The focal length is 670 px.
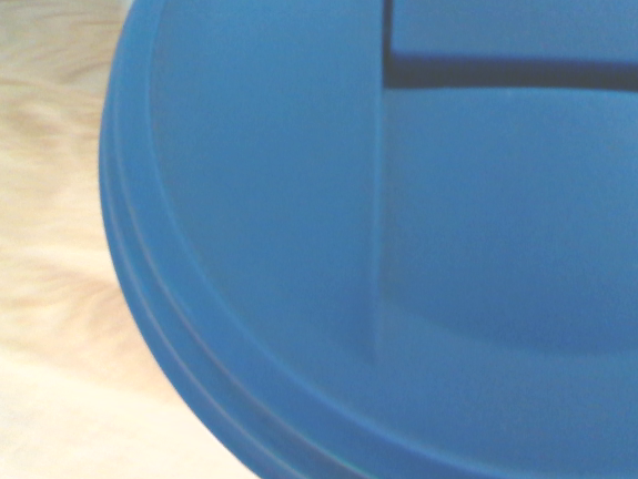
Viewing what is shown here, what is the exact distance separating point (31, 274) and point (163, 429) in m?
0.105

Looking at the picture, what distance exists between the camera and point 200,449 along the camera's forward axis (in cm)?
32.6

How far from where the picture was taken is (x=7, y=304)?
0.345 meters

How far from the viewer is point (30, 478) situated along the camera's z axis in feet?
1.050

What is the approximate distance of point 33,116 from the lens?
14.87 inches

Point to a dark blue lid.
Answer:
(417,234)

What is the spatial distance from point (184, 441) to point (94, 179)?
5.80 inches

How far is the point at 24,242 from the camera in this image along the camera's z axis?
0.355 meters

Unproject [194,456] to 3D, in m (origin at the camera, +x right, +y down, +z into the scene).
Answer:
(-0.059, 0.103, 0.325)

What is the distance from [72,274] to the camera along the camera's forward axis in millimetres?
350

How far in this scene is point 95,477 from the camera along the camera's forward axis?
0.321 meters

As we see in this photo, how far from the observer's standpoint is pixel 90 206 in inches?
14.26

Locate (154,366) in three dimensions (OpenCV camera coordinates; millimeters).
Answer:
(-81, 63, 337)

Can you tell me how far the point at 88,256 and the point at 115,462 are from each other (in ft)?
0.341

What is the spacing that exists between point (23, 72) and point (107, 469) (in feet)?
0.733
